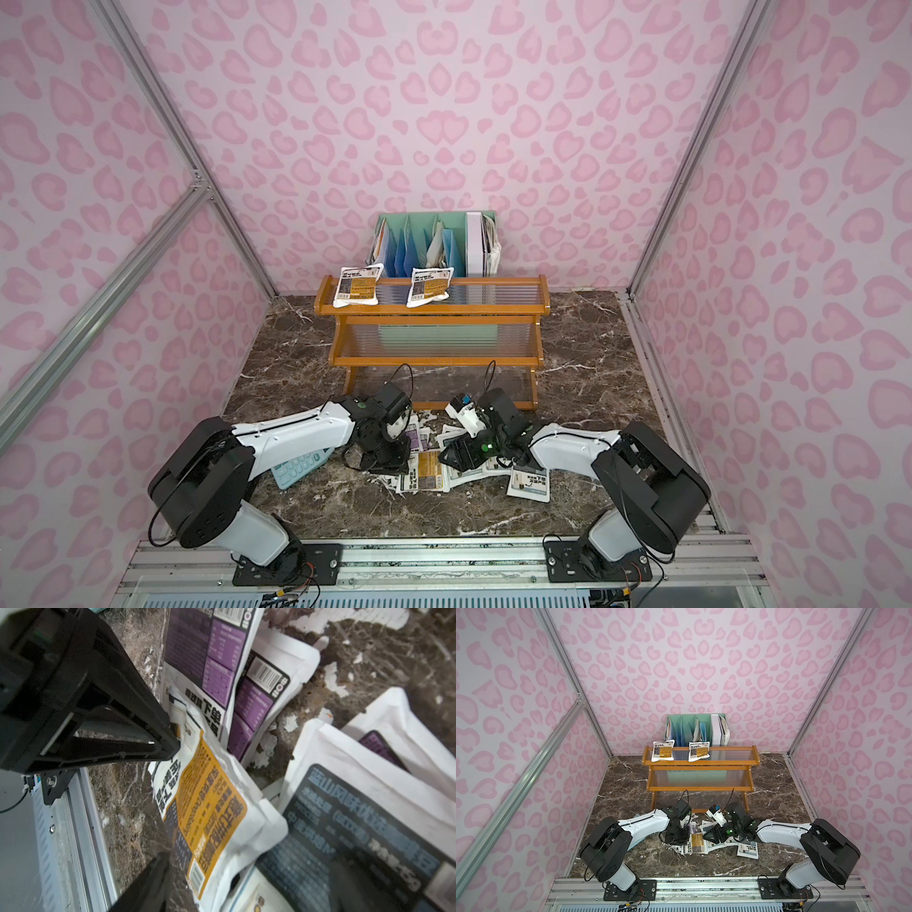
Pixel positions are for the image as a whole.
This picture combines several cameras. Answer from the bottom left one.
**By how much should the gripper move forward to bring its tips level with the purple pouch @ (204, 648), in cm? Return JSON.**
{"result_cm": 8.1}

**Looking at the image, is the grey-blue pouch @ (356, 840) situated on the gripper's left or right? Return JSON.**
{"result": "right"}

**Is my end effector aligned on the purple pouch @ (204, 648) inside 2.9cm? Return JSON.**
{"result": false}

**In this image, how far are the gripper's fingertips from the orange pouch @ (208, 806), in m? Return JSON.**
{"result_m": 0.037}

